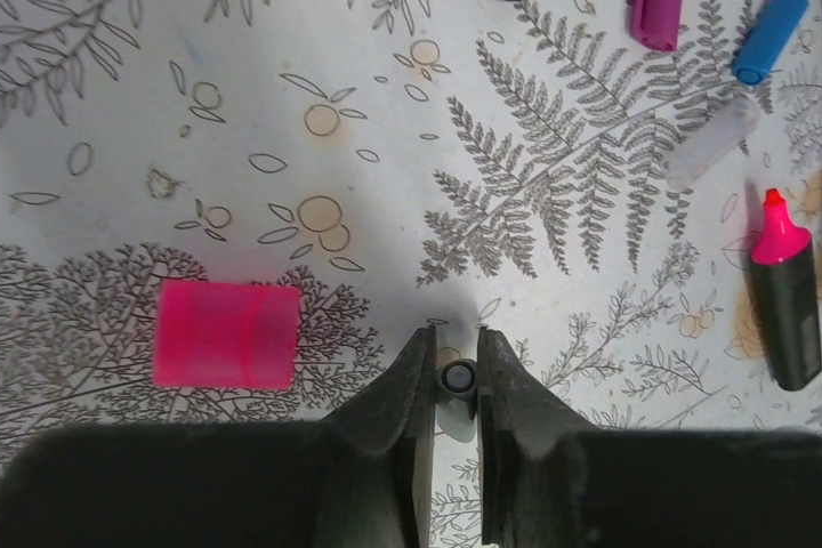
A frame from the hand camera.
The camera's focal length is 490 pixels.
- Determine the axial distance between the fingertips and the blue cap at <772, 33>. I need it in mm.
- Approx. 98 mm.
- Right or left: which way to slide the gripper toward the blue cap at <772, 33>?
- Right.
